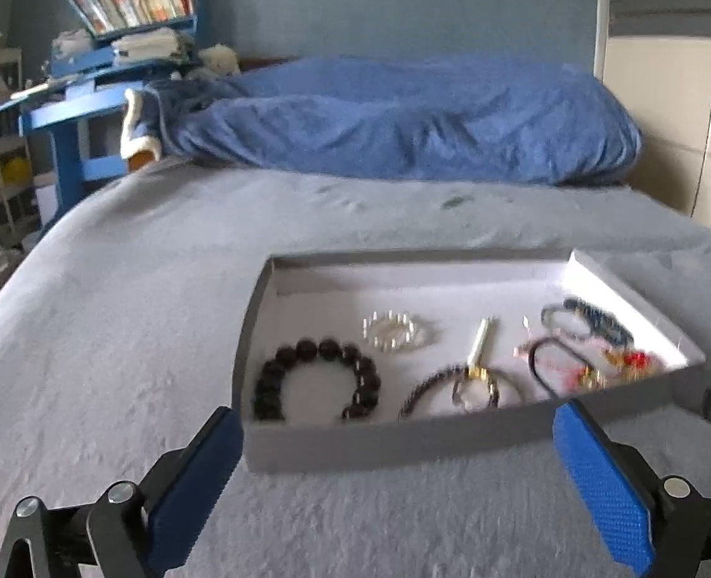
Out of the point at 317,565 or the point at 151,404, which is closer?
the point at 317,565

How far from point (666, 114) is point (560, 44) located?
2.149 ft

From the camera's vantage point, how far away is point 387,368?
0.804 ft

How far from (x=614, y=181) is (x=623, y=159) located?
8.7 centimetres

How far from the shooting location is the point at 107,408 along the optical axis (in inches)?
7.88

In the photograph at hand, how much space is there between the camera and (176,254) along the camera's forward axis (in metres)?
0.419

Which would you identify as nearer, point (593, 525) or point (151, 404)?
point (593, 525)

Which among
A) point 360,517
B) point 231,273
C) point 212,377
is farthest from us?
point 231,273

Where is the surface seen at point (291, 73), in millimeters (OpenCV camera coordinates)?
(-213, -663, 1073)

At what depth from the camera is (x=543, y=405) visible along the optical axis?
0.536ft

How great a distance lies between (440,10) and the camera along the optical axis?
1.402 meters

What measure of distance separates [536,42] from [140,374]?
6.648 feet

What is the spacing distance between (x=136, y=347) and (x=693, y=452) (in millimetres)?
387

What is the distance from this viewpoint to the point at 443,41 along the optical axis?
1.474m

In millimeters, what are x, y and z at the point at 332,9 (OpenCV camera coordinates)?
(-138, -1207, 1383)

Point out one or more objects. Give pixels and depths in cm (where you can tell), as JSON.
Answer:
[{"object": "blue blanket", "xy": [413, 128], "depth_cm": 88.5}, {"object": "pearl hair clip", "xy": [479, 350], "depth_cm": 25.6}, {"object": "shallow grey box", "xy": [400, 445], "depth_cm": 16.5}, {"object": "grey bedspread", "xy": [335, 547], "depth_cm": 13.7}, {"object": "dark bead bracelet", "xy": [316, 382]}, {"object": "pearl bracelet", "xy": [396, 331]}]

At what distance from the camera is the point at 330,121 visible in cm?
89.5

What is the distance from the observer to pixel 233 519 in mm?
147
